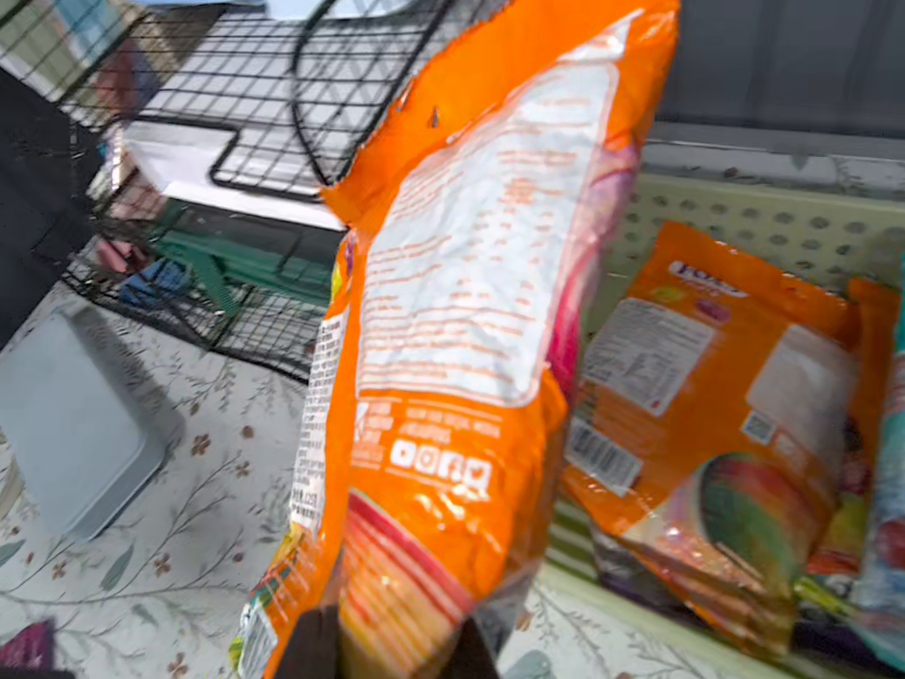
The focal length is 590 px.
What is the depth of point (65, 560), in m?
0.42
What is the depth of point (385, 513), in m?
0.09
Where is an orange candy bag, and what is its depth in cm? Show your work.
Pixel: (716, 377)
Edge pixels: (660, 577), (769, 263)
Apparent span = sqrt((769 - 660)**2 + (577 - 263)**2) = 332 px
Actual span ~ 16.9 cm
Depth = focal length * actual span / apparent span = 590 * 16.9 / 332 = 30.0 cm
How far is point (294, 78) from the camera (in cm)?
18.8
